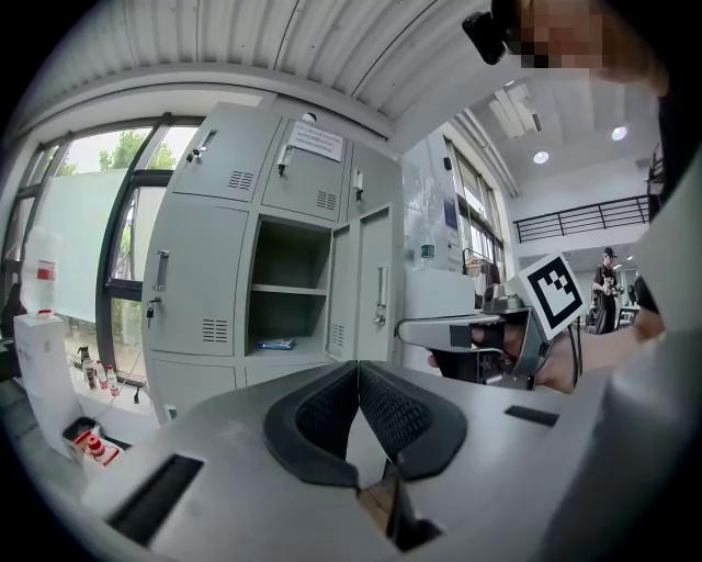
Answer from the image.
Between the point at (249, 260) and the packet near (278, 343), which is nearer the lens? The point at (249, 260)
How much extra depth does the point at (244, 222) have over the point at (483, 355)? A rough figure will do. 274 millimeters
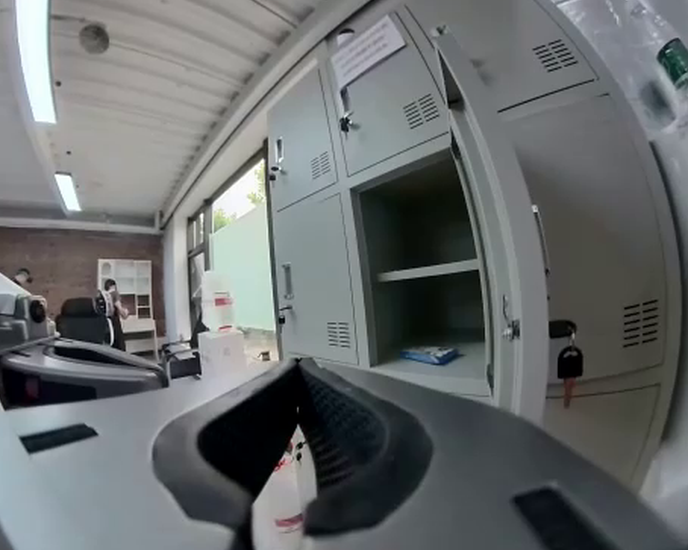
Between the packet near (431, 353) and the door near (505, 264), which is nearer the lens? The door
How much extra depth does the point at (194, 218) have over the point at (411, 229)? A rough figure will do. 2309 millimeters
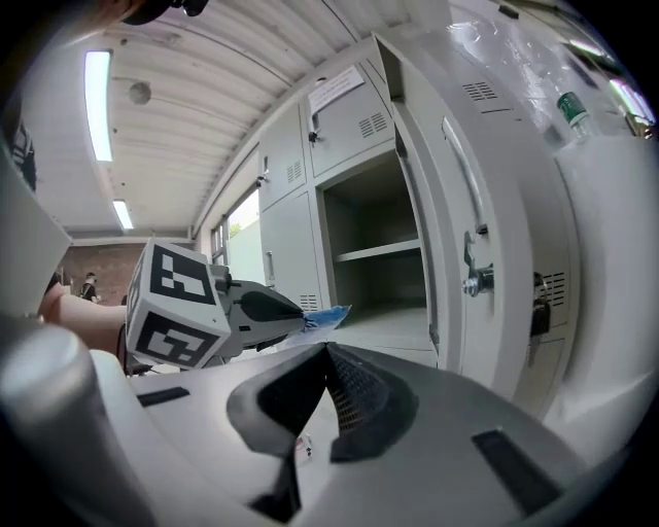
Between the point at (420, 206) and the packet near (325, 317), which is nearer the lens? The packet near (325, 317)
